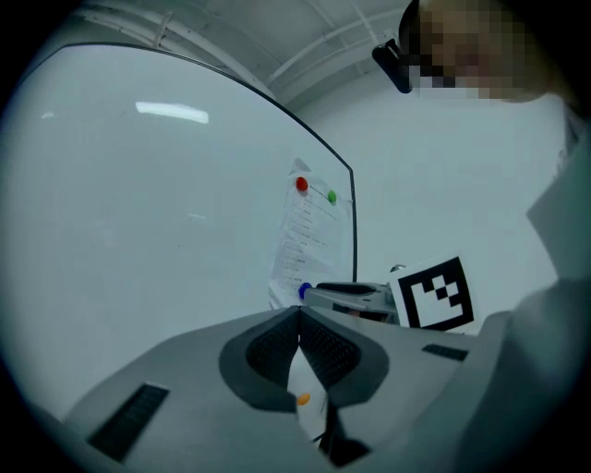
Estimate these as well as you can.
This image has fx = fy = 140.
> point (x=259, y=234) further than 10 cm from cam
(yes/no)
yes
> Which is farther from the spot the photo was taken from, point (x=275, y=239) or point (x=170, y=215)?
point (x=275, y=239)
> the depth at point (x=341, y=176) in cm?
40.8
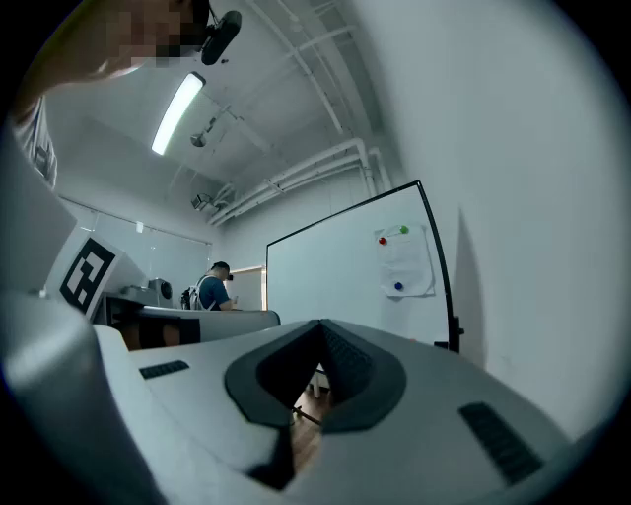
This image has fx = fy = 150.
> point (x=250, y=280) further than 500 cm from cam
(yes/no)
no
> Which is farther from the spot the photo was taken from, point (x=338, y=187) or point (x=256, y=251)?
point (x=256, y=251)
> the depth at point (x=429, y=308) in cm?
45.7
